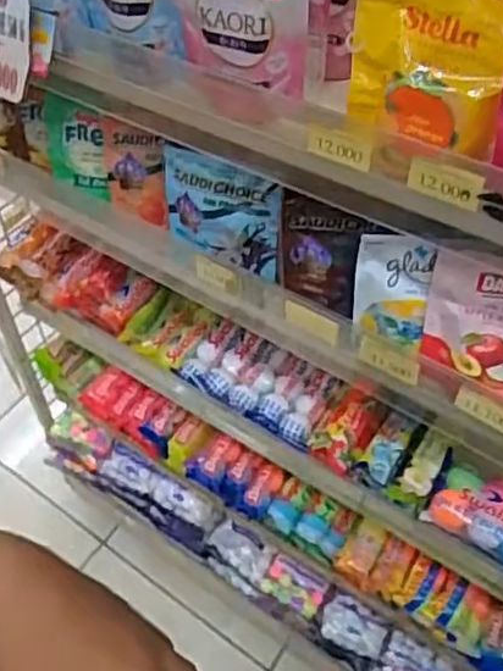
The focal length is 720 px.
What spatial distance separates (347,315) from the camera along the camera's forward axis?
661mm

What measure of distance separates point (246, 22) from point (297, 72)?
0.06 metres

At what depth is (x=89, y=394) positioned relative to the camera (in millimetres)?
1198

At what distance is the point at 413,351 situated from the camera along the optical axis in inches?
25.37

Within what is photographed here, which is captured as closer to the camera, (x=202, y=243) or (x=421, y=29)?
(x=421, y=29)

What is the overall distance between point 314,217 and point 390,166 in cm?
14.0

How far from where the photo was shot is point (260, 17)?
19.47 inches

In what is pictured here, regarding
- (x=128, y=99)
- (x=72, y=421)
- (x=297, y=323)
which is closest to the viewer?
(x=128, y=99)

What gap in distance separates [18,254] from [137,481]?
0.48 m

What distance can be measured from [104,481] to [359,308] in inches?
33.66

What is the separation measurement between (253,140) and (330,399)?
43.2cm

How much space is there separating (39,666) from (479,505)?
1.790ft

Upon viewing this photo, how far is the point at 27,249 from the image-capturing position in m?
1.10

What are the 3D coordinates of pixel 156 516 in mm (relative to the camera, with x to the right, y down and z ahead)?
(-169, 314, 1318)

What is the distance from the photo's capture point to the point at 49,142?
799 millimetres

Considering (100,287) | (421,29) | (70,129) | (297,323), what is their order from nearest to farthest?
(421,29) < (297,323) < (70,129) < (100,287)

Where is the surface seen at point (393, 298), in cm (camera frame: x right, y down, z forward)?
(12.3, -3.4, 62.9)

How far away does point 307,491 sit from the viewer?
1092mm

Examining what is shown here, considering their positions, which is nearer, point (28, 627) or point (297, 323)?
point (28, 627)

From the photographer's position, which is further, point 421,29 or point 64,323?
point 64,323

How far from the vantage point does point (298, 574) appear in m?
1.26

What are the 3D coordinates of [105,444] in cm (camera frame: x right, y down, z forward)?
(-27.2, 19.7, 136.4)

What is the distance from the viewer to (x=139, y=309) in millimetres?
960
